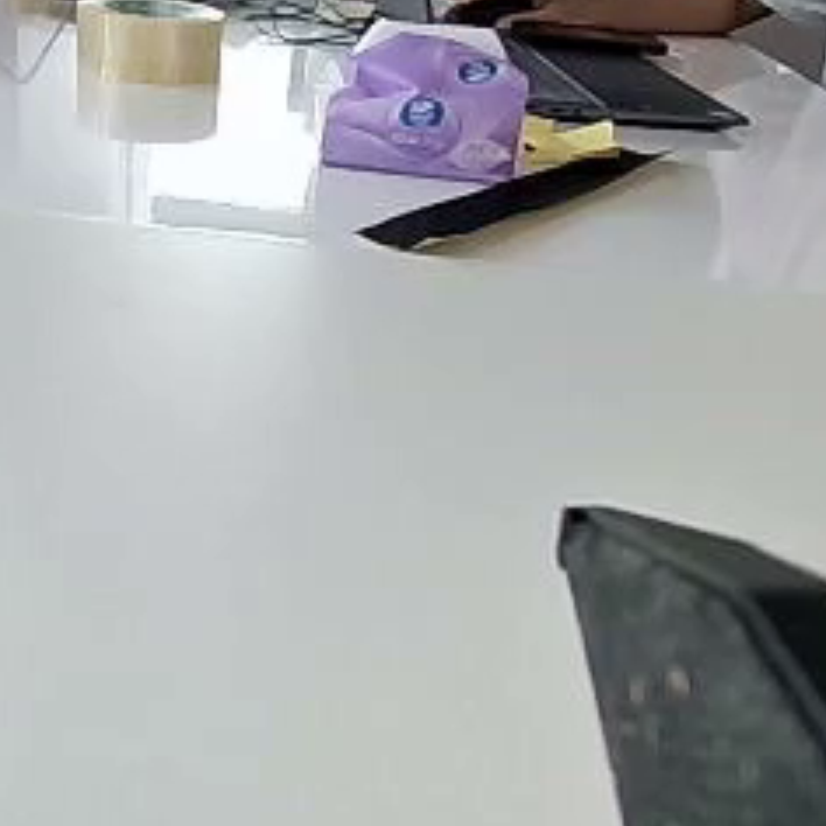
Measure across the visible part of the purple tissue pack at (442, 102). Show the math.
Real size ~ 10.4 cm
Endpoints: (339, 90), (524, 112)
Apparent size = sqrt((524 - 339)**2 + (112 - 90)**2) = 186 px
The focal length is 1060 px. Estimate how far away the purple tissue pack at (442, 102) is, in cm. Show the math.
Distance from the camera = focal length * real size / apparent size = 1060 * 10.4 / 186 = 59.3 cm
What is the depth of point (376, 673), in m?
0.249
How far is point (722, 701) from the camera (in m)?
0.071
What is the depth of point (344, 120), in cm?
60.9
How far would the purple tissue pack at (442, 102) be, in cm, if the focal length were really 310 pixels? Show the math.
Distance from the camera = focal length * real size / apparent size = 310 * 10.4 / 186 = 17.3 cm
